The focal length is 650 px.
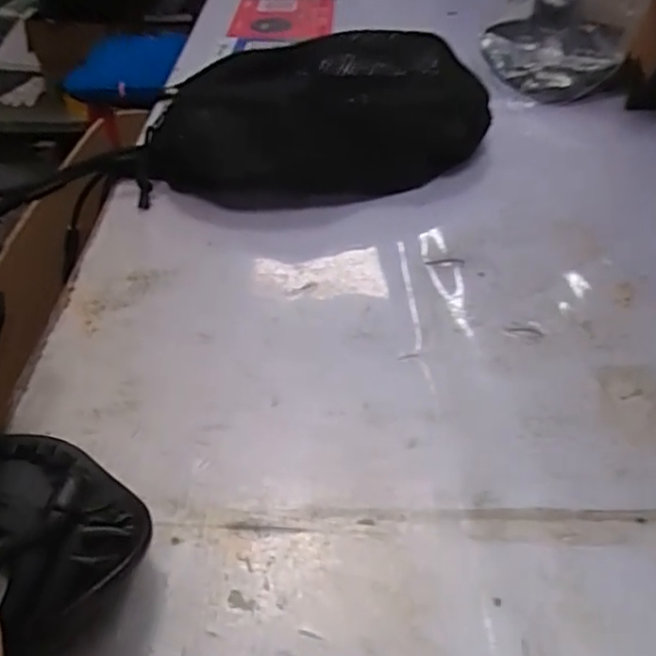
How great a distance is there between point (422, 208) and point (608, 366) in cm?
18.3

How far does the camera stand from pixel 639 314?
38.4cm

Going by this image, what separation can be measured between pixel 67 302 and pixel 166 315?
64 millimetres

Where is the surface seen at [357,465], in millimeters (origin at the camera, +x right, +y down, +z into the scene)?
(14, 65, 305)

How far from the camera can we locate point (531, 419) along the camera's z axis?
1.065ft

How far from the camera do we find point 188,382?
34.6cm

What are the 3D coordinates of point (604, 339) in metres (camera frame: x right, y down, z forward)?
(0.157, 0.006, 0.367)

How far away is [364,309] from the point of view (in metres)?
0.39

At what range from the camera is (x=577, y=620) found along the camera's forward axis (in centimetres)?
25.1

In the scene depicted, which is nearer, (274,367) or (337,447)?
(337,447)

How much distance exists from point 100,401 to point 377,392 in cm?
14.3

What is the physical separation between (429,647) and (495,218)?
30.7cm

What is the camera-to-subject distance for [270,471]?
0.31m

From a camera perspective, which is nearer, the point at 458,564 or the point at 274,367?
the point at 458,564

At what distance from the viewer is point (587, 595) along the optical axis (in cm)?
25.9

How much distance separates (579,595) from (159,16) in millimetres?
2007

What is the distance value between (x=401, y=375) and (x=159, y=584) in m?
0.16

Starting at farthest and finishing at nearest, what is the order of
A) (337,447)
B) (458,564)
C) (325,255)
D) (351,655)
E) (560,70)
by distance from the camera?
(560,70)
(325,255)
(337,447)
(458,564)
(351,655)

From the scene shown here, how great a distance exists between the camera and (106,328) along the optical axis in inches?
14.93

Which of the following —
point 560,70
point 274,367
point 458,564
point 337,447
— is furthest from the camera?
point 560,70

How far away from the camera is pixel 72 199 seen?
52.3 centimetres

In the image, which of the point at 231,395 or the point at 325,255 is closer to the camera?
the point at 231,395

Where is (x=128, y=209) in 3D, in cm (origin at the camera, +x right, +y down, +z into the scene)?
(-14.5, -8.7, 47.2)
